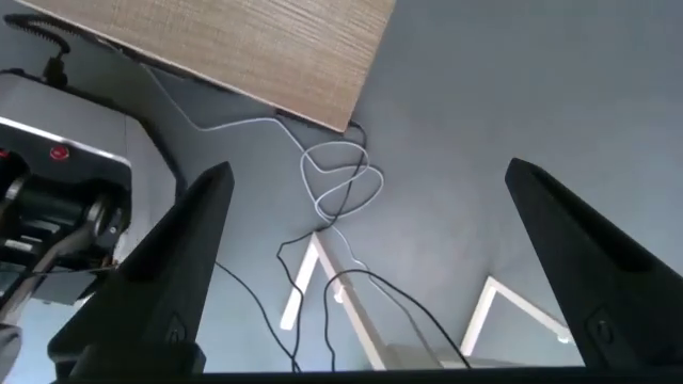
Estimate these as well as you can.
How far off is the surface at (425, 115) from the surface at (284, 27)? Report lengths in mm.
873 millimeters
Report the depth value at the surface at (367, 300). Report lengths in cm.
117.6 centimeters
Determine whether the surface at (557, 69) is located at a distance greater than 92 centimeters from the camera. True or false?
True
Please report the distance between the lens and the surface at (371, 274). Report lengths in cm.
113.2 centimeters
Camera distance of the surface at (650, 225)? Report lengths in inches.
56.1 inches
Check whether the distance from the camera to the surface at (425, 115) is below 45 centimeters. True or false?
False
